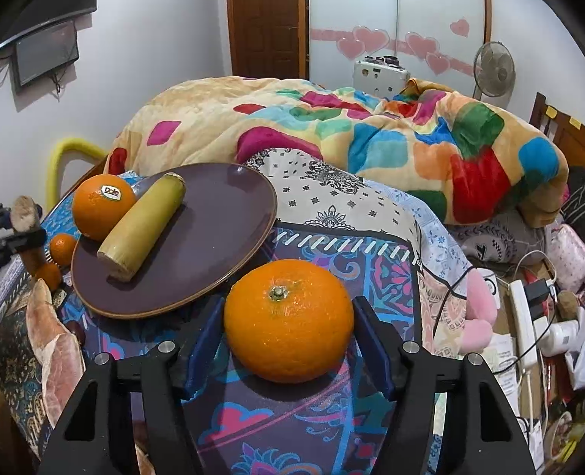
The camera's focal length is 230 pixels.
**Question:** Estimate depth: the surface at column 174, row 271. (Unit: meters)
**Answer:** 0.149 m.

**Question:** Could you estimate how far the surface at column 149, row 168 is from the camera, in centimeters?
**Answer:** 45.6 cm.

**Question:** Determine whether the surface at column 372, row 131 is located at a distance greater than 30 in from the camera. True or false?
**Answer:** False.

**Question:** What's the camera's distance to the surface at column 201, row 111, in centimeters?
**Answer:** 52.0 cm.

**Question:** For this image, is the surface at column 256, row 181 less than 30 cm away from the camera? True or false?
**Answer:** True.

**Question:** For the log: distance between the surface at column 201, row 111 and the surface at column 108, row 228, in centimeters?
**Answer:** 49.6 cm.

